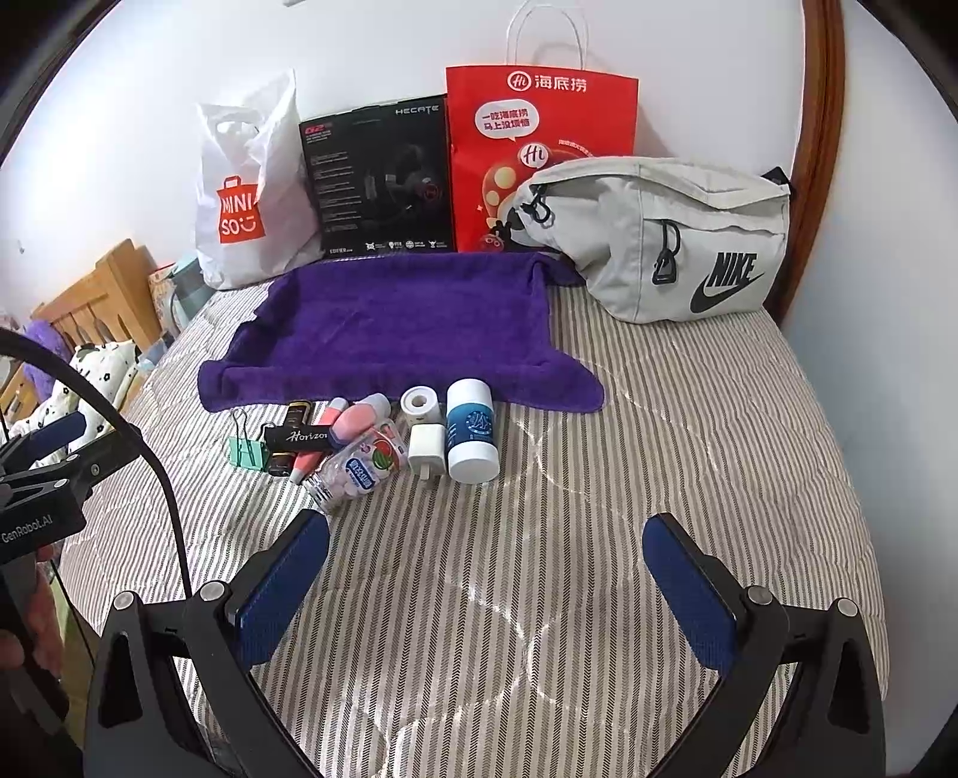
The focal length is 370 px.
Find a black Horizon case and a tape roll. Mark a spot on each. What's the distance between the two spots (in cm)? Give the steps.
Black Horizon case: at (300, 437), depth ~ 26.5 cm
Tape roll: at (421, 404), depth ~ 29.0 cm
Difference across the image ~ 9.9 cm
Depth difference = 29.0 - 26.5 = 2.5 cm
Distance = sqrt(difference across the image**2 + depth difference**2) = sqrt(9.9**2 + 2.5**2) = 10.2 cm
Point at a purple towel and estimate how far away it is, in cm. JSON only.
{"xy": [396, 330], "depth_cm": 38.0}
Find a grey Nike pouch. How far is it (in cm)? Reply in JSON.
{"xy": [665, 240], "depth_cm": 30.4}
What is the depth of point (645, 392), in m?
0.32
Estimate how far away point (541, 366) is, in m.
0.29
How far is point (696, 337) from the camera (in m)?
0.37
